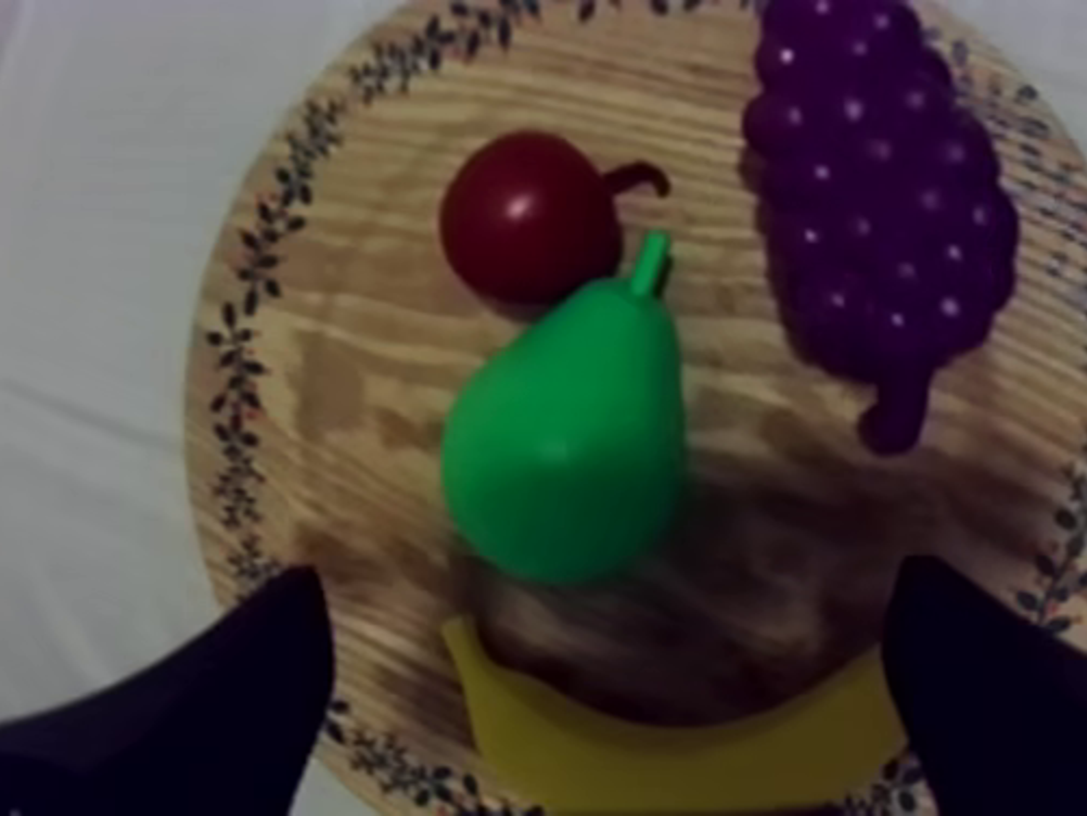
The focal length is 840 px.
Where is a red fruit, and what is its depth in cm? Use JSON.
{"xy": [521, 213], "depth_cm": 22.1}
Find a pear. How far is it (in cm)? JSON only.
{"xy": [567, 435], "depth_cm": 20.4}
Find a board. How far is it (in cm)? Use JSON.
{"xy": [339, 370], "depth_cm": 28.4}
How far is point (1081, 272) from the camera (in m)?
0.218
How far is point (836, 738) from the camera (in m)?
0.211
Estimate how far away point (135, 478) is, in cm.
31.5
